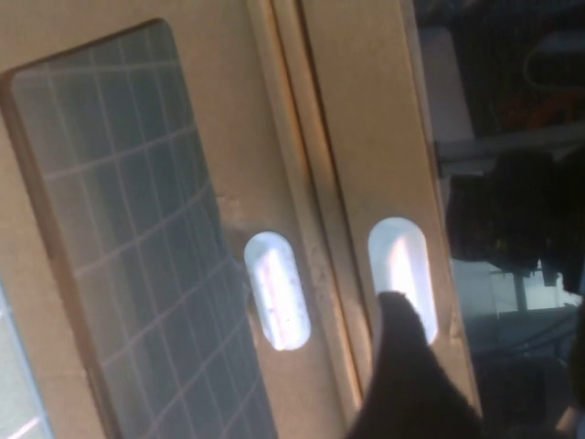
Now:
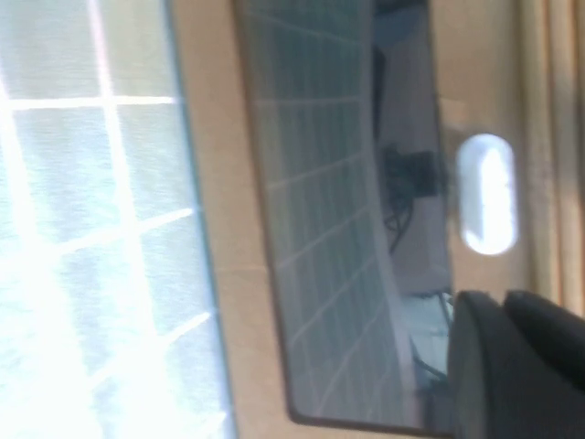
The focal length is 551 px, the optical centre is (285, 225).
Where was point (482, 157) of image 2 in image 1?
[265, 258]
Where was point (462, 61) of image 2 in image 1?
[234, 160]
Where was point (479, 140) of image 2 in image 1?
[261, 238]
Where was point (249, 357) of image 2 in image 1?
out of view
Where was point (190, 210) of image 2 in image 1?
[1, 313]
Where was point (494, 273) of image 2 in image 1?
[296, 372]
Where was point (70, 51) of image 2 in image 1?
out of view
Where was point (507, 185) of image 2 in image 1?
[292, 281]
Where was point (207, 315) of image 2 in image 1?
[35, 420]
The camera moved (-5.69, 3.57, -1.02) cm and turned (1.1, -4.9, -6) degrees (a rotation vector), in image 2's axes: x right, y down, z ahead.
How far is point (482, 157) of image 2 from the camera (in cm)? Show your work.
Match in image 1: (265, 258)
Lens distortion: small
Without the rotation = (265, 258) rotated by (-1.1, 4.9, 6) degrees = (308, 269)
Disparity in x = 308 - 482 = -174 px
Pixels from centre = 308 - 285 = 23 px
Depth = (focal length · move right - pixels from centre · move ahead) / disparity = (551 · (-5.69) - 23 · (-1.02)) / (-174) = (-3135.19 - (-23.46)) / (-174) = -3111.73 / (-174) = 17.9 cm
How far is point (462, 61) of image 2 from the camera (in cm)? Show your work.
Match in image 1: (234, 160)
Lens distortion: small
Without the rotation = (234, 160) rotated by (-1.1, 4.9, 6) degrees = (288, 168)
Disparity in x = 288 - 462 = -174 px
Pixels from centre = 288 - 285 = 3 px
Depth = (focal length · move right - pixels from centre · move ahead) / disparity = (551 · (-5.69) - 3 · (-1.02)) / (-174) = (-3135.19 - (-3.06)) / (-174) = -3132.13 / (-174) = 18.0 cm
